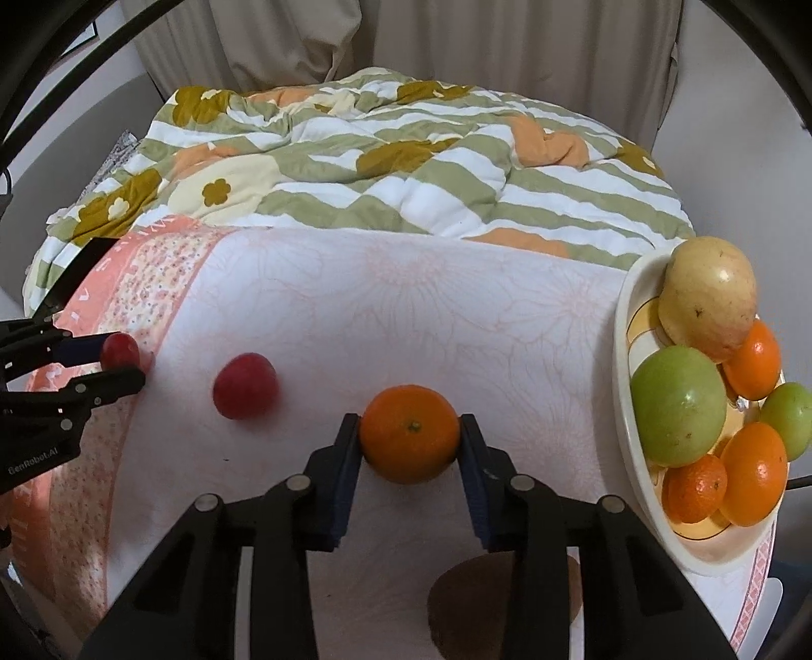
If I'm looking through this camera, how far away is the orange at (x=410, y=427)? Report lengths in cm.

9.9 cm.

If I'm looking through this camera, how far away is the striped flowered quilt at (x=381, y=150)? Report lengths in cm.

51.9 cm.

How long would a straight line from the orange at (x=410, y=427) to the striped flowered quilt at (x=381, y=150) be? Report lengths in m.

Around 0.588 m.

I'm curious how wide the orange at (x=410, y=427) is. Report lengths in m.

Approximately 0.035 m.

